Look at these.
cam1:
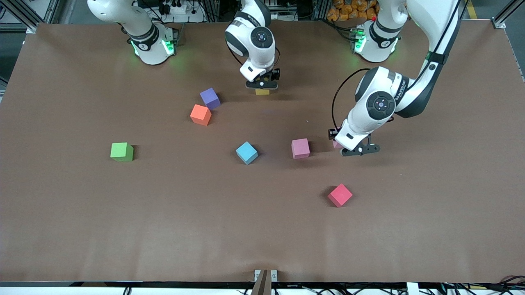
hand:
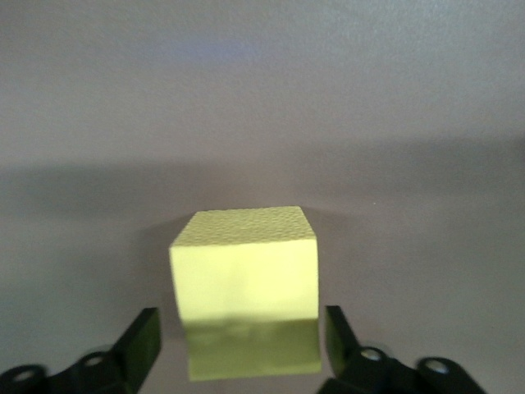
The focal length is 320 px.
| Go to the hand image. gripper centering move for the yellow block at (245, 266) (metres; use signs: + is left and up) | [0.00, 0.04] |
